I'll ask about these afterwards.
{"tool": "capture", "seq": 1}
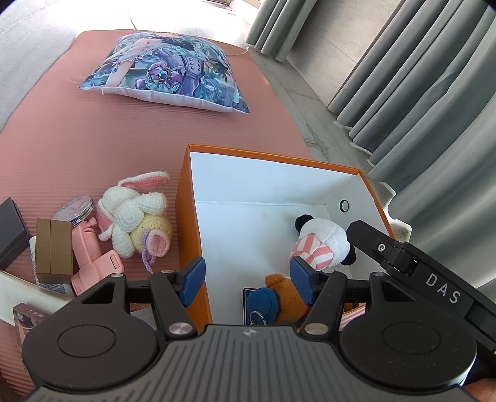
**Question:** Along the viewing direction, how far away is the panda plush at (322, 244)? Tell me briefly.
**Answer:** Depth: 306 mm.

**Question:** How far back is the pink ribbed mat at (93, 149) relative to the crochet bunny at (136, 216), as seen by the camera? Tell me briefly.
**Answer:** 100 mm more distance.

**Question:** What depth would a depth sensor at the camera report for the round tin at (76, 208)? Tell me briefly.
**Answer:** About 228 mm.

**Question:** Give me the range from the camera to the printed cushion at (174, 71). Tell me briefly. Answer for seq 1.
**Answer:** It's about 376 mm away.

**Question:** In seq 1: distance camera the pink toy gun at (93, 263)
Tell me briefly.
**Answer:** Estimated at 210 mm.

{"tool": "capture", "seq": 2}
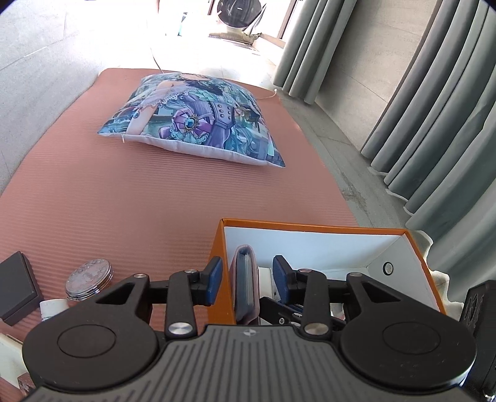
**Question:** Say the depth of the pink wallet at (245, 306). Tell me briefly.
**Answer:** I'd estimate 146 mm.

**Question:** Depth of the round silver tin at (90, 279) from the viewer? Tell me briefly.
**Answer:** 206 mm.

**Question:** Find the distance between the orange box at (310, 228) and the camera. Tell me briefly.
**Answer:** 250 mm from the camera.

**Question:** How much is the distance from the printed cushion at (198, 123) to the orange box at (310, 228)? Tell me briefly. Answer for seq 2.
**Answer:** 267 mm

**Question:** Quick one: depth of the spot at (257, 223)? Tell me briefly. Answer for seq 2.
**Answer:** I'd say 229 mm.

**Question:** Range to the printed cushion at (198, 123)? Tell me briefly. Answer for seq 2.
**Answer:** The camera is 384 mm from the printed cushion at (198, 123).

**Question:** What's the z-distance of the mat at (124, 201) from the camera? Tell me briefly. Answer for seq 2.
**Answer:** Close to 335 mm.

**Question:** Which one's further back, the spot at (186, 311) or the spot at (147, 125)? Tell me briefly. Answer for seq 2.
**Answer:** The spot at (147, 125) is farther.

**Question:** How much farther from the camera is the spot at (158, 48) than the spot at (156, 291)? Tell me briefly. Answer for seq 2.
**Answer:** Around 1119 mm, I think.

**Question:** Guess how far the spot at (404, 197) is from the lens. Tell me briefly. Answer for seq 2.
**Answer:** 634 mm, roughly.

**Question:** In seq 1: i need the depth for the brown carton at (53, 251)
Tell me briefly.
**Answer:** It's roughly 157 mm from the lens.

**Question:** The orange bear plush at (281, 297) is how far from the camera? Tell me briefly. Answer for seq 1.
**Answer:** Roughly 252 mm.

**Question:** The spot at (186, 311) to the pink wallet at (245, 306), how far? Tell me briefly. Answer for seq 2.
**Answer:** Straight line: 86 mm.

